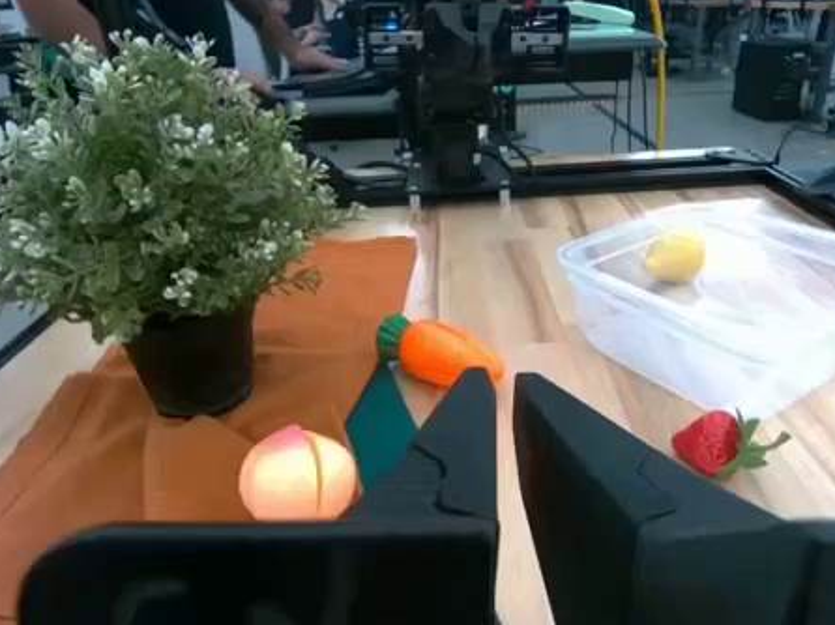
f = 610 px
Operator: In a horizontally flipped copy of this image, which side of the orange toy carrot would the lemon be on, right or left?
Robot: left
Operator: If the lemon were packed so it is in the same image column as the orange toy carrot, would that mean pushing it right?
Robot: no
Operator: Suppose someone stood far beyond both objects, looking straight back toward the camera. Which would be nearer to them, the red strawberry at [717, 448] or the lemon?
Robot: the lemon
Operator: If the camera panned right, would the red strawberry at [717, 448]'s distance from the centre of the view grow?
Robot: no
